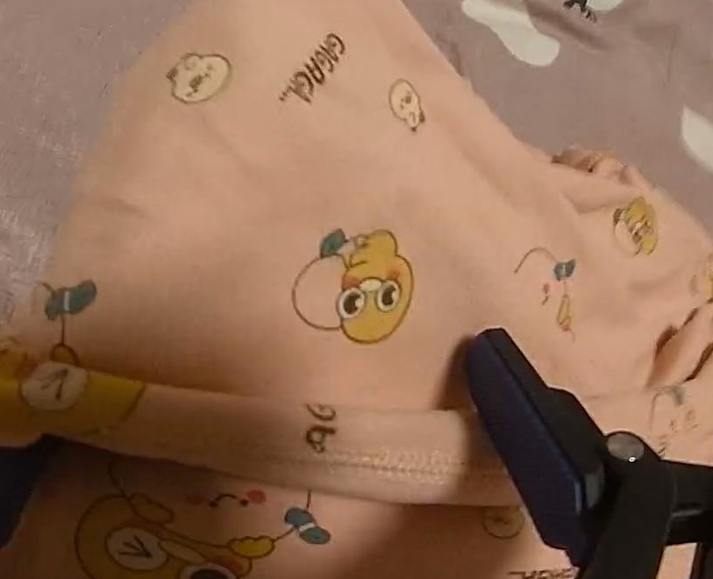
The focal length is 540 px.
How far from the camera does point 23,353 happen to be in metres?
0.08

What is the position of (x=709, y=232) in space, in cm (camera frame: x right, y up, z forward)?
(21.5, 2.2, 27.3)

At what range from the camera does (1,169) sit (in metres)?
0.10

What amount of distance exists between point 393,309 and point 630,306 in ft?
0.36

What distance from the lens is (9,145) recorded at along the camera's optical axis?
104 mm

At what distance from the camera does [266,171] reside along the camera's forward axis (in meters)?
0.10

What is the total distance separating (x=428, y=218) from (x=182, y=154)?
0.05 metres

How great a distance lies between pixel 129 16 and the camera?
0.15 m

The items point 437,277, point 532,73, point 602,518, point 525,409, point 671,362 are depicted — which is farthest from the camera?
point 532,73

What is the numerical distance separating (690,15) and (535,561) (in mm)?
481

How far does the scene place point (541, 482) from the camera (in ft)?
0.28

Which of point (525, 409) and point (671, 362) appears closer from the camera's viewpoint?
point (525, 409)

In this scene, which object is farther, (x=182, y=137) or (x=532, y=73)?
(x=532, y=73)

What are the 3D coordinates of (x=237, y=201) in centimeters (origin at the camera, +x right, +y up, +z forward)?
(-2.1, 1.6, 9.4)

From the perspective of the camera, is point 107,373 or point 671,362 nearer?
point 107,373

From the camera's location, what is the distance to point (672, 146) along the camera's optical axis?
11.77 inches

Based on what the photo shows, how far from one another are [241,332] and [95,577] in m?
0.06

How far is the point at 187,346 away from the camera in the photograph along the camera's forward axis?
8.9 cm

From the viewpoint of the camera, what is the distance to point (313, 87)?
0.10 metres

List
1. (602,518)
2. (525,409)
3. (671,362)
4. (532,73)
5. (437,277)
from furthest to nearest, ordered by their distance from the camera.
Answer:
(532,73) → (671,362) → (437,277) → (525,409) → (602,518)

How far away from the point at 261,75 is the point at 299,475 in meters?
0.07

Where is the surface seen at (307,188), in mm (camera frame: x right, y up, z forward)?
(-9, 19, 101)

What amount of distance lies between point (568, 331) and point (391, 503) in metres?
0.07
